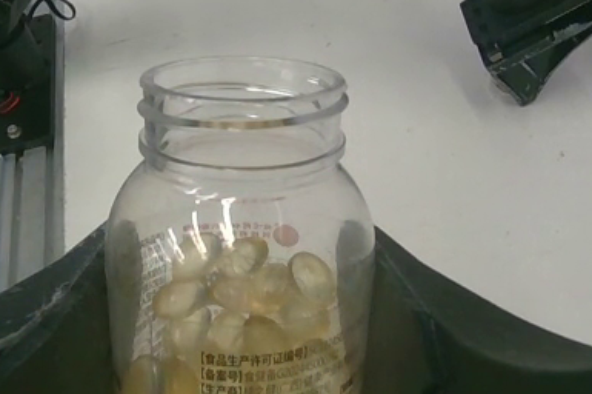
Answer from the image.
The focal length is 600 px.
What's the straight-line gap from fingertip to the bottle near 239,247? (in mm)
56
